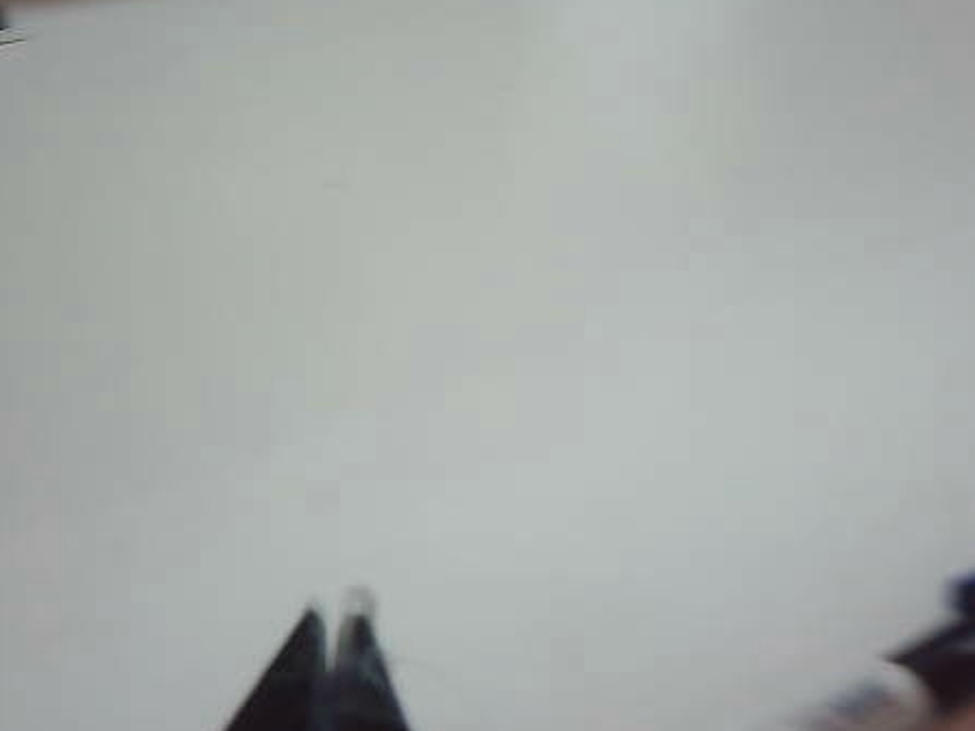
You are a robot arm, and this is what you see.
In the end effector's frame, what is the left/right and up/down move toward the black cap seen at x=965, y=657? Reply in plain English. Move 12.6 cm right and 10.4 cm down.
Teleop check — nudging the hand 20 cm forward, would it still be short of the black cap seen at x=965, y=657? No.
